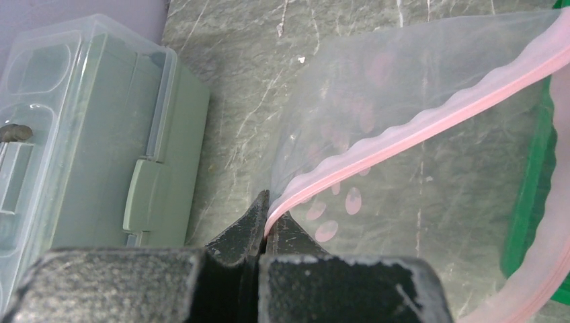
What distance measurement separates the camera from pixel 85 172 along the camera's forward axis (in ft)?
1.08

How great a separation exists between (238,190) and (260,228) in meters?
0.37

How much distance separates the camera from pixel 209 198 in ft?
1.55

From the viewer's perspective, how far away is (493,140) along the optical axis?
33.7 centimetres

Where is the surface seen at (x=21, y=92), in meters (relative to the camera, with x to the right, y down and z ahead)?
(-0.328, -0.088, 0.358)

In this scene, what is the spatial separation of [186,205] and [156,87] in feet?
0.60

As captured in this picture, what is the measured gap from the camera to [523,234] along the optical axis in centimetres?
25.9

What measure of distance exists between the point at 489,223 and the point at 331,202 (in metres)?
0.18

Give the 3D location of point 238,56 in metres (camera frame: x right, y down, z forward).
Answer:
(-0.080, -0.188, 0.512)

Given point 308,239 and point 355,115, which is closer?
point 308,239

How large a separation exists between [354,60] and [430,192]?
0.709 feet

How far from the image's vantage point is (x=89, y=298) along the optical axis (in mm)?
31

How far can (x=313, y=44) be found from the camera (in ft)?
1.50

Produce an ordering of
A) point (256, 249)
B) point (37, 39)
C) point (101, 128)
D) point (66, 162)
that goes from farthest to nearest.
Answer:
point (37, 39), point (101, 128), point (66, 162), point (256, 249)

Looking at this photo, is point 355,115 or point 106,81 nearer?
point 106,81

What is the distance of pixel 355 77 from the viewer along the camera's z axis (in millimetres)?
426

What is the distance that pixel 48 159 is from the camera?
0.31 meters
